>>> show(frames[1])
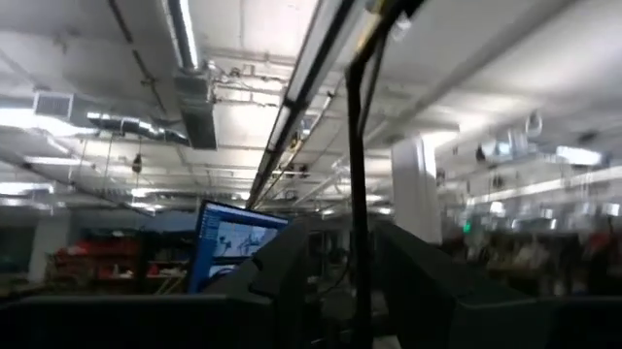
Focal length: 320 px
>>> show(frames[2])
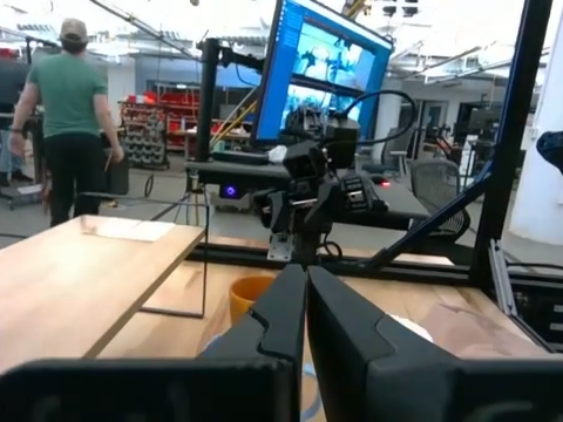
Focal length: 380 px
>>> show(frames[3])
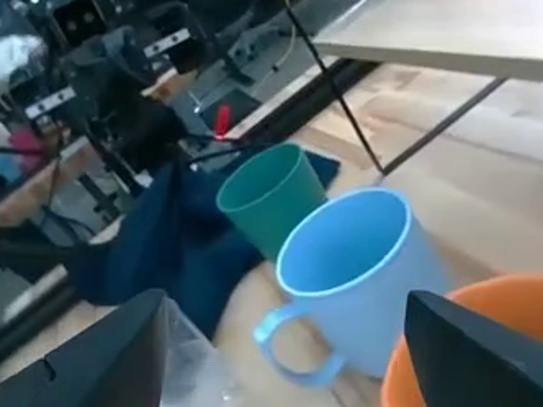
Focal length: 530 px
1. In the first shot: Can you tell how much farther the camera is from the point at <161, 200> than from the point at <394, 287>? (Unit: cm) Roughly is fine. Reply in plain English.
Just about 458 centimeters.
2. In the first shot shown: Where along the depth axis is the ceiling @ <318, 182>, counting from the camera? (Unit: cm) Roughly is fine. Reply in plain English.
Roughly 472 centimeters.
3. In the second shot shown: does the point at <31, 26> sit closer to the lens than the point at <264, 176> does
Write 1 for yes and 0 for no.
0
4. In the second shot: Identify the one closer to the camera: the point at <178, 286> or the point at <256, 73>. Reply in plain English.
Closer: the point at <178, 286>
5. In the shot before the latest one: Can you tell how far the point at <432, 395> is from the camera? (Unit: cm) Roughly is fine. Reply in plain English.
The depth is 4 centimeters.
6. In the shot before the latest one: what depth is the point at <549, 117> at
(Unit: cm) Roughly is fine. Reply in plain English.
It's about 342 centimeters away.
